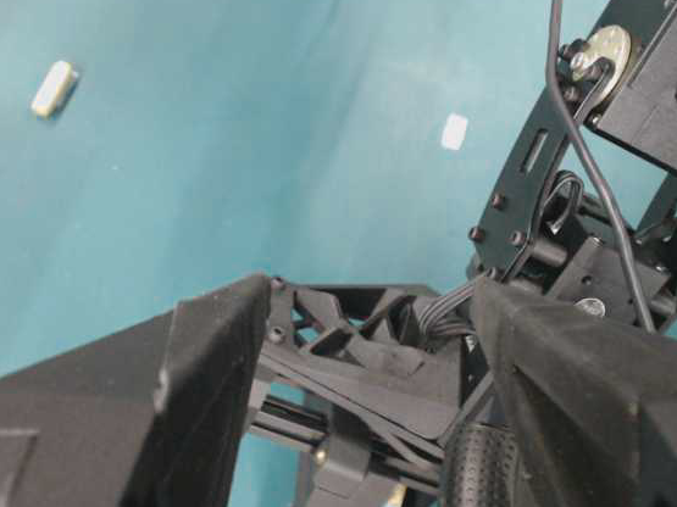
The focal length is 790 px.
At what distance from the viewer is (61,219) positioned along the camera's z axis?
0.328 meters

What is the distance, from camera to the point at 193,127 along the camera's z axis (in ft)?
1.169

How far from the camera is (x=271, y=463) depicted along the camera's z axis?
326 millimetres

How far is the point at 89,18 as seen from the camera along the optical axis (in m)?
0.355

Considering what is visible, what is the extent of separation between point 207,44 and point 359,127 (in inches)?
3.18

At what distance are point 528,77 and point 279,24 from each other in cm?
13.8

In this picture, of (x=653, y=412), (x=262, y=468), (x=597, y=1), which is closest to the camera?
(x=653, y=412)

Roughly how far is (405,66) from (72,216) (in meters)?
0.182

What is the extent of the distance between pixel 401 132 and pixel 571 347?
0.981ft

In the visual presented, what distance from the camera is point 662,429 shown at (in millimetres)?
77

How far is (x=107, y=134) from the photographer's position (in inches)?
13.51

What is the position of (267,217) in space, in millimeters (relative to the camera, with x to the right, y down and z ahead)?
(-32, -16, 356)

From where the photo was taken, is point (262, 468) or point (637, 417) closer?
point (637, 417)

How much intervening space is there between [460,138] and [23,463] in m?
0.354

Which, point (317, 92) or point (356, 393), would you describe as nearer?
point (356, 393)

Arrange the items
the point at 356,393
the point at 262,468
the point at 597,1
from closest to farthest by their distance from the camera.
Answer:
the point at 356,393 → the point at 262,468 → the point at 597,1

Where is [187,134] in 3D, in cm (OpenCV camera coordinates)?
(-6.7, -5.3, 35.5)

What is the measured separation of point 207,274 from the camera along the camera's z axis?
0.340 m

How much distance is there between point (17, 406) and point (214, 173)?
0.923 feet

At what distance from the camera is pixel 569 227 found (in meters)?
0.214

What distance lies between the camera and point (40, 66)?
342 millimetres

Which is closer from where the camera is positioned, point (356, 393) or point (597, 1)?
point (356, 393)

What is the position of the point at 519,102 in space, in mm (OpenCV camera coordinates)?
(96, -80, 422)
